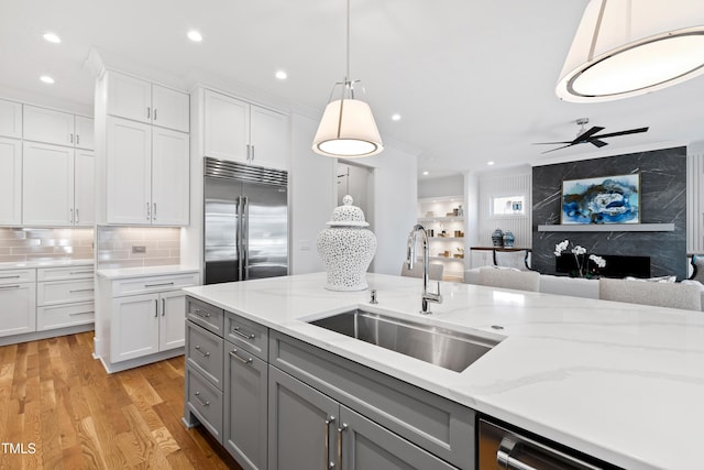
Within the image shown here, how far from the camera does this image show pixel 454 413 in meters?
0.76

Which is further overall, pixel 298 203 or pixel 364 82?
pixel 298 203

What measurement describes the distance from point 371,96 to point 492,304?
9.46 feet

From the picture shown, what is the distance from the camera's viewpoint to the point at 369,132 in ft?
5.81

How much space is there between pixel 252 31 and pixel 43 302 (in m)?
3.61

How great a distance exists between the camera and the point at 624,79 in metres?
1.19

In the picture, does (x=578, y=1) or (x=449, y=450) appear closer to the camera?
(x=449, y=450)

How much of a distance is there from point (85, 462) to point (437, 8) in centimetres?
347

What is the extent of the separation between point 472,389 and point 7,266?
15.3 feet

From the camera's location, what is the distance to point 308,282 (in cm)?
227

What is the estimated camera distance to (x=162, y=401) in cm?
235

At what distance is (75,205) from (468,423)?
484 cm

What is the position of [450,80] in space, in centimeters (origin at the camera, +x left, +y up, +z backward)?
(-101, 158, -332)

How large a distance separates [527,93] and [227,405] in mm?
4016

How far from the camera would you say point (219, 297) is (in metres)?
1.75

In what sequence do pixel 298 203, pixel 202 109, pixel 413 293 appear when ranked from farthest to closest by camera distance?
1. pixel 298 203
2. pixel 202 109
3. pixel 413 293

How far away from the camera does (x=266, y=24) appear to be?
2.45 m

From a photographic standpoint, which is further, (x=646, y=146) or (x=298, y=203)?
(x=646, y=146)

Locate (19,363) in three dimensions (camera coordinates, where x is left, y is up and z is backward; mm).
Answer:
(3015, -1166, -2932)

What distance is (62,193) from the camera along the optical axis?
149 inches

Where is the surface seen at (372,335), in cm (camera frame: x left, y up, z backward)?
(-10, -49, -158)

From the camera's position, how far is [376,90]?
355 cm

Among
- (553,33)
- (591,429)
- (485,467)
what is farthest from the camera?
(553,33)
